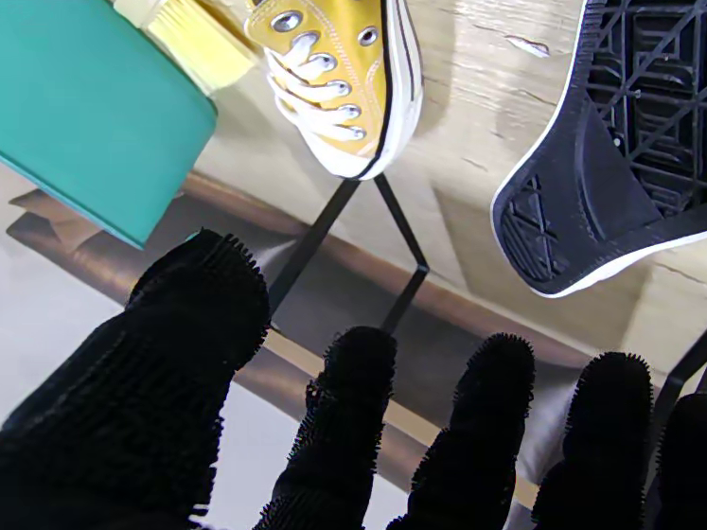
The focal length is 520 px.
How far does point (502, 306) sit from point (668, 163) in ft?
1.325

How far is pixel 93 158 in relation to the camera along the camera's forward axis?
43.7cm

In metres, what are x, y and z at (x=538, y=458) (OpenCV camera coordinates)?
(0.177, 0.185, 0.473)

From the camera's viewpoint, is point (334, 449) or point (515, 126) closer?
point (334, 449)

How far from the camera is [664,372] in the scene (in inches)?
16.25

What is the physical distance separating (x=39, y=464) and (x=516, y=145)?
27.6cm

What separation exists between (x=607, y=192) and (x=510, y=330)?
0.391m

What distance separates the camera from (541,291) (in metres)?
0.244

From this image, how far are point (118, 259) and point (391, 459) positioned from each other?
426 mm

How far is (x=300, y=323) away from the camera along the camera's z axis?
63.2 cm

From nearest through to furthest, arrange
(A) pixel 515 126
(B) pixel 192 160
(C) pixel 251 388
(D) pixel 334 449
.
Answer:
(D) pixel 334 449 < (A) pixel 515 126 < (B) pixel 192 160 < (C) pixel 251 388

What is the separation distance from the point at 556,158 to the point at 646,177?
0.144 feet

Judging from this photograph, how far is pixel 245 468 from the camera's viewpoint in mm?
566

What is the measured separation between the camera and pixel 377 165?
319mm

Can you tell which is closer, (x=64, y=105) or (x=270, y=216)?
(x=64, y=105)

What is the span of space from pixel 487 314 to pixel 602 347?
0.438 feet

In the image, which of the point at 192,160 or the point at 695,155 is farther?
the point at 192,160

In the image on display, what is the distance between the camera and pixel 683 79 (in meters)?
0.127

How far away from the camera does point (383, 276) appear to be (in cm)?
62.2

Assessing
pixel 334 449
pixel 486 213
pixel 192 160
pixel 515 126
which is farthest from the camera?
pixel 192 160

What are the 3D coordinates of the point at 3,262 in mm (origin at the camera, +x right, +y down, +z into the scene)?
(-458, -2, 721)

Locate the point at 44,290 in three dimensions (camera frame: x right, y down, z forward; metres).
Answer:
(-0.389, 0.033, 0.689)

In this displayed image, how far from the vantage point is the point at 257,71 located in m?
0.408
